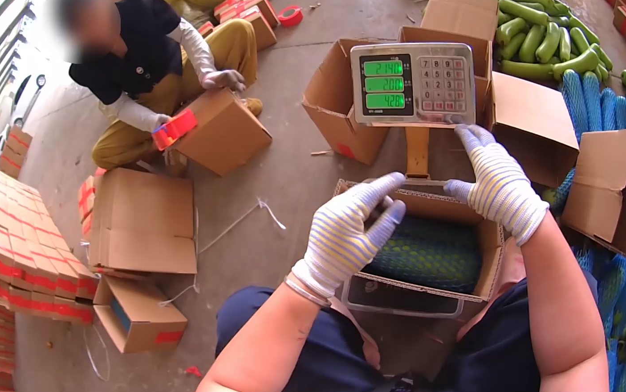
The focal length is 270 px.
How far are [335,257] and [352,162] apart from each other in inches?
22.60

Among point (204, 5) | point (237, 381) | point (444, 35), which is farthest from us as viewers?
point (204, 5)

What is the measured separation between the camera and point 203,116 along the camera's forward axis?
2.435ft

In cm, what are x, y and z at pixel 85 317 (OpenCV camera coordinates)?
(-108.7, 63.9, 89.5)

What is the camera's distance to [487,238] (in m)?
0.392

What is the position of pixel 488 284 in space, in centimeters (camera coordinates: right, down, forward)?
(26.0, 13.5, 32.9)

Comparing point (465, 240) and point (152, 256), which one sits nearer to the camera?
point (465, 240)

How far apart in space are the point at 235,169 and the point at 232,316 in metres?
0.664

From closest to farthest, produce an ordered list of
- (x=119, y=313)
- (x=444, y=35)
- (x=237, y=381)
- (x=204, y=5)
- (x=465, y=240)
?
1. (x=237, y=381)
2. (x=465, y=240)
3. (x=444, y=35)
4. (x=119, y=313)
5. (x=204, y=5)

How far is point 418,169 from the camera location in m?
0.693

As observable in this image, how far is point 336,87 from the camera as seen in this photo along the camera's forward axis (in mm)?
697

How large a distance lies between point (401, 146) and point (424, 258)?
436 millimetres

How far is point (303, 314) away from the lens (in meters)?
0.276

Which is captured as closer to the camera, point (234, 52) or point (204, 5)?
point (234, 52)

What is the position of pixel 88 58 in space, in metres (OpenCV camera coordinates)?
(-0.705, -0.419, 0.560)

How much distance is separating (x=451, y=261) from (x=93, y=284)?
145.1 centimetres

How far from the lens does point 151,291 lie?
82.5 centimetres

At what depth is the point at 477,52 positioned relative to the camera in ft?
1.815

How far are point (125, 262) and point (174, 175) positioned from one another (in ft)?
1.420

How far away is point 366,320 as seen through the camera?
2.255ft

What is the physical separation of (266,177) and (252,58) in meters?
0.410

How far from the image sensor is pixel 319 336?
369 mm
